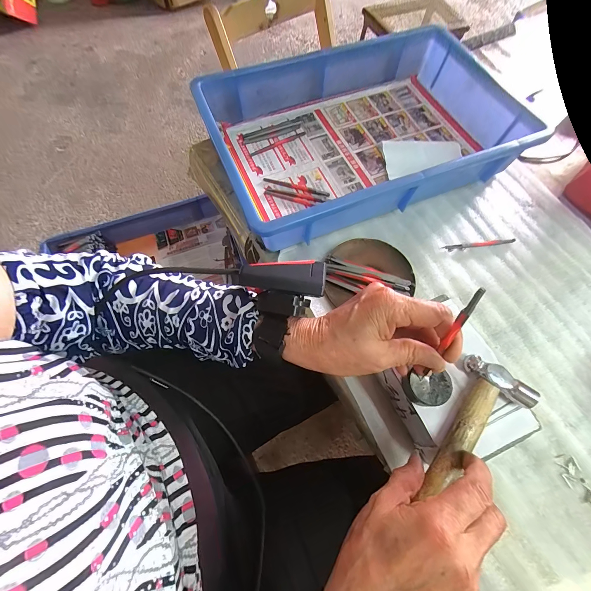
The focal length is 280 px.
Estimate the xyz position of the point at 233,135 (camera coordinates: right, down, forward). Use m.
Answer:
(-0.102, -0.264, 0.460)

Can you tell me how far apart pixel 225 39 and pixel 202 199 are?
0.447m

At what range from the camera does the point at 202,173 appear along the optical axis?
1.529ft

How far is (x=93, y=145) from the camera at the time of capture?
1.192 meters

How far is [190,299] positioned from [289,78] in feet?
1.305

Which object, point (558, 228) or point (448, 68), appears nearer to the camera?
point (558, 228)

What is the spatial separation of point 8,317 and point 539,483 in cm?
48.8

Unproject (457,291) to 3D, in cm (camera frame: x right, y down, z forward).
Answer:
(21.3, -0.6, 36.7)

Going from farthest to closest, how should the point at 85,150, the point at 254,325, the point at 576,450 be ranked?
the point at 85,150 > the point at 576,450 > the point at 254,325

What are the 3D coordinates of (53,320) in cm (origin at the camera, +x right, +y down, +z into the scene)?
(-18.0, 1.9, 20.7)

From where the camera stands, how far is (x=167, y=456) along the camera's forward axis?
0.814 ft

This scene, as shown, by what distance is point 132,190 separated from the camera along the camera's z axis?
1.107m

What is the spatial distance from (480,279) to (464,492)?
0.900ft

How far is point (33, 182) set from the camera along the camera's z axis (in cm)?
116.8

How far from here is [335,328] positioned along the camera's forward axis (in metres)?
0.208

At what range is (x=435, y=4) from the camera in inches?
41.83

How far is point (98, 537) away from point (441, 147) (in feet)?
1.948

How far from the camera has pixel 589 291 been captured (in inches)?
14.34

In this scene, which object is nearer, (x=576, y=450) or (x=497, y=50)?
(x=576, y=450)

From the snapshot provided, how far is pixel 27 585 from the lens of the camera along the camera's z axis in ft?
0.427

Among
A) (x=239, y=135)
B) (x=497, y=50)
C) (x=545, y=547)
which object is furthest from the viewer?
(x=497, y=50)

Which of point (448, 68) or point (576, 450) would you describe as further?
point (448, 68)

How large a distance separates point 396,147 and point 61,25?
1.858 metres
